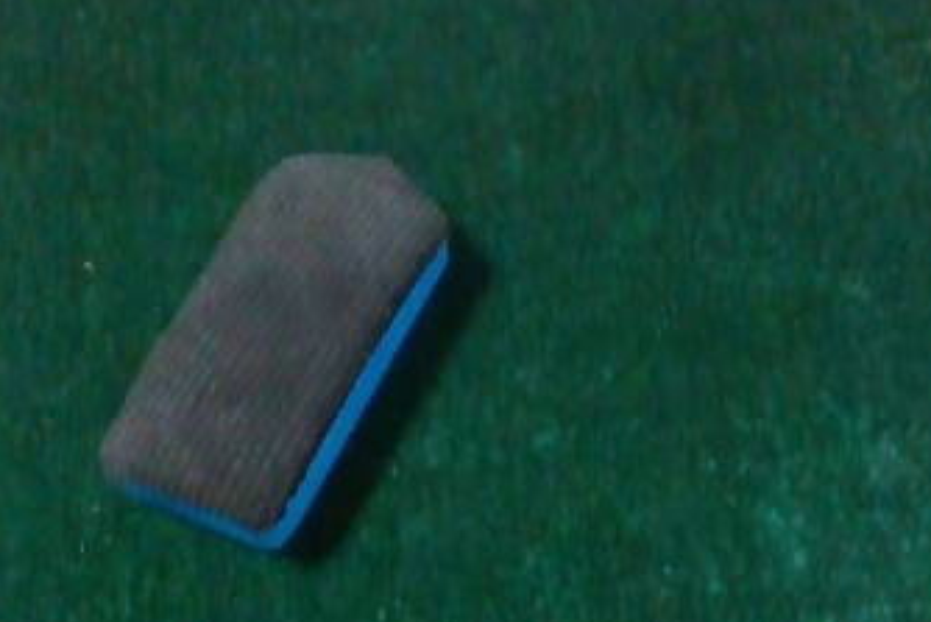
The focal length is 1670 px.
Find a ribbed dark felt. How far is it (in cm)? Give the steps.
Position in the image: (232, 405)
Edge pixels: (194, 287), (353, 380)
Span in the image = sqrt((353 - 194)^2 + (380 - 287)^2) = 184 px
Real span ≈ 5.2 cm
Depth = focal length * real span / span in the image = 1670 * 5.2 / 184 = 47.2 cm
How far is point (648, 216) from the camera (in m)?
0.504
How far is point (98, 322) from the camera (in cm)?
49.5
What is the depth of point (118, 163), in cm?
52.1
